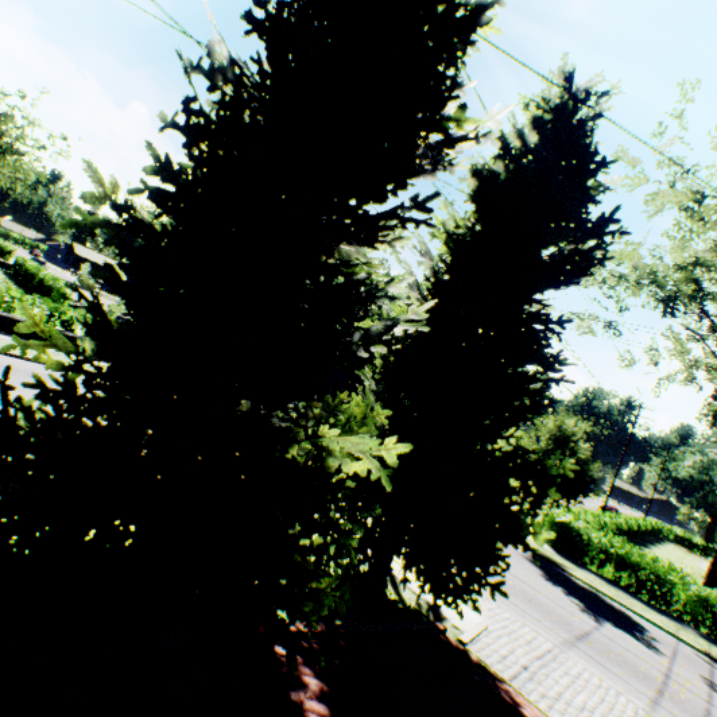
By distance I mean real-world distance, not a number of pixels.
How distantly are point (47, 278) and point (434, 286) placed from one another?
3458cm

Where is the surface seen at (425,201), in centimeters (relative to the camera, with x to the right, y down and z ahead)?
(72, -172, 458)

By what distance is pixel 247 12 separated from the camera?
13.8ft

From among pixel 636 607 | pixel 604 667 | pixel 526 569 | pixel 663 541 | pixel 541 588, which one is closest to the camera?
pixel 604 667

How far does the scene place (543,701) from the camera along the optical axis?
858 cm

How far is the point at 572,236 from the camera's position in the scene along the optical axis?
9041 mm

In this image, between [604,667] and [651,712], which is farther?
[604,667]

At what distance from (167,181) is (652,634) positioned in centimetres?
2028

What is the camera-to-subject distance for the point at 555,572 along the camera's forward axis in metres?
18.6

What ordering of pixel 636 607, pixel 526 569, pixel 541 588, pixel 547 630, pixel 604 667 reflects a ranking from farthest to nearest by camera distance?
pixel 636 607 → pixel 526 569 → pixel 541 588 → pixel 547 630 → pixel 604 667

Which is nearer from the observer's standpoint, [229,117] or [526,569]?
[229,117]

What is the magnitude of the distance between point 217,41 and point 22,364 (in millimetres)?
14561

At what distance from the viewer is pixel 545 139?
8.48m

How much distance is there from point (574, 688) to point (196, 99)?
1242 centimetres

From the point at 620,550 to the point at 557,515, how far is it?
285 centimetres

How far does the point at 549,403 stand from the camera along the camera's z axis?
336 inches

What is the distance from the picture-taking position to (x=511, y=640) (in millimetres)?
10350

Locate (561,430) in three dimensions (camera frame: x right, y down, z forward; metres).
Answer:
(9.46, 3.24, 20.87)

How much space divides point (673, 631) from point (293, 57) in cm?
2203

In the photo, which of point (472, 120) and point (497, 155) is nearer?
point (472, 120)

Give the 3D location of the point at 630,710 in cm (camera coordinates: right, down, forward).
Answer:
(558, 720, 967)

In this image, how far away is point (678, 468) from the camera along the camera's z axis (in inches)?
3071

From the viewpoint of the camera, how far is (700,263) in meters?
21.6
